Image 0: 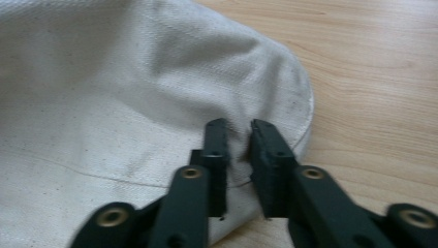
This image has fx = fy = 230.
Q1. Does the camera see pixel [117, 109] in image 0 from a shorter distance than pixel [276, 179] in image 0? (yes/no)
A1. no

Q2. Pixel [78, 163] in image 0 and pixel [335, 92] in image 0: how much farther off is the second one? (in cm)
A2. ~4.9 cm

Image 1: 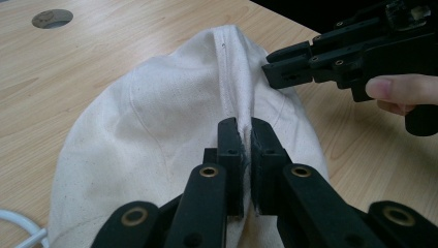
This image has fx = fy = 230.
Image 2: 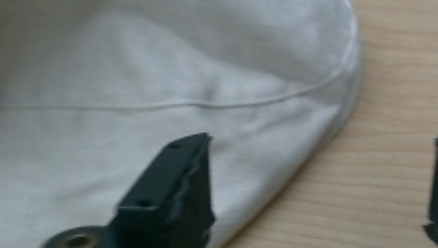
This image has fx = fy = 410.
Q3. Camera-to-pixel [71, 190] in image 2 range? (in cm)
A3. ~19.5 cm

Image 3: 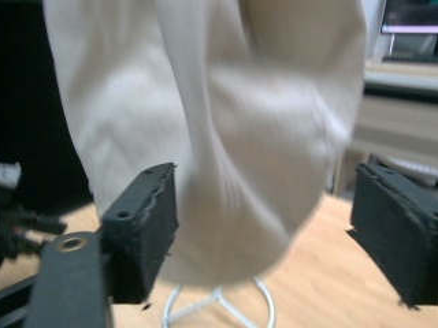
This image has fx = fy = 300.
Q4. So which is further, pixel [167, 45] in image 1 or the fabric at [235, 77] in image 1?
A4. pixel [167, 45] in image 1

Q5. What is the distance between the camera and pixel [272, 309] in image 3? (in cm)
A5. ~36.4 cm

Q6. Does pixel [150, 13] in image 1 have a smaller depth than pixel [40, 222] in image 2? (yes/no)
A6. no

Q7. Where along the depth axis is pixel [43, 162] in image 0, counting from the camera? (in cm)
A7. ~12.2 cm

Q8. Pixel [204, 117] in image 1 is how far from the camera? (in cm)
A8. ~16.1 cm

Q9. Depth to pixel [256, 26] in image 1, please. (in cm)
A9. ~32.1 cm

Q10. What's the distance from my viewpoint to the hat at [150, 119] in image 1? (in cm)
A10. ~16.6 cm

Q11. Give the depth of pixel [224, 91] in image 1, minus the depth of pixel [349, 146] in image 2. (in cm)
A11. -5.6 cm

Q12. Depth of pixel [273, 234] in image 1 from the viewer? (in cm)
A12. ~11.3 cm

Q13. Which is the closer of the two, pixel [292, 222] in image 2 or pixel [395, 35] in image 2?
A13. pixel [292, 222] in image 2

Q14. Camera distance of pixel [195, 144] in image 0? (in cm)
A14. ~11.3 cm

